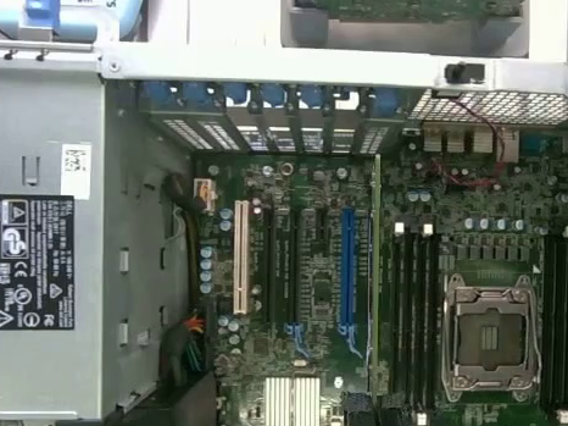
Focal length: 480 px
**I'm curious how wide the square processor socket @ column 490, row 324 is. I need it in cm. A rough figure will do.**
Just about 8 cm.

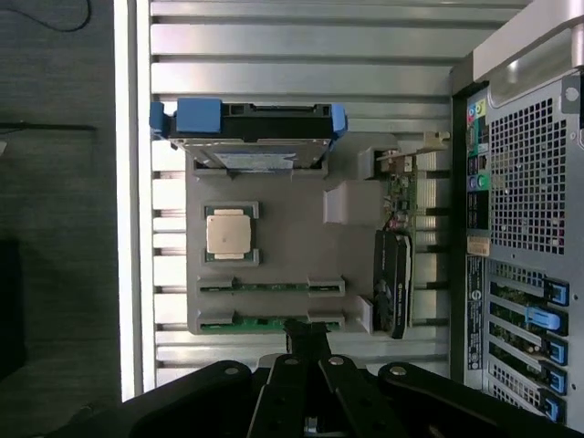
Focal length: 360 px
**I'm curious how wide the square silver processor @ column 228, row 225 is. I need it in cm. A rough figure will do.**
Just about 4 cm.

